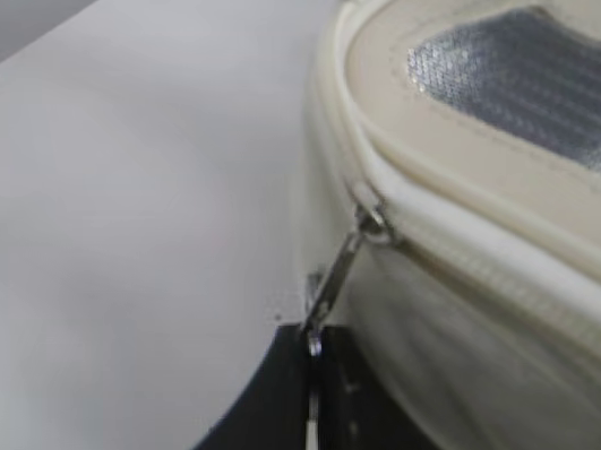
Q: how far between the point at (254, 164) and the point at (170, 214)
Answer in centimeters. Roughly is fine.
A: 5 centimeters.
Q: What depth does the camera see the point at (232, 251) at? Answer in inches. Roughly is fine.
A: 10 inches.
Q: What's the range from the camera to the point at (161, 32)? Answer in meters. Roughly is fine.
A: 0.34 meters.
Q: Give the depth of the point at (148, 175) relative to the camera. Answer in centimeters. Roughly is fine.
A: 27 centimeters.
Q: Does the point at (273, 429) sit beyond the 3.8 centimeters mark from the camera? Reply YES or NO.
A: YES.
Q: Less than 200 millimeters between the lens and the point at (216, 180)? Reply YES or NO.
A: NO.
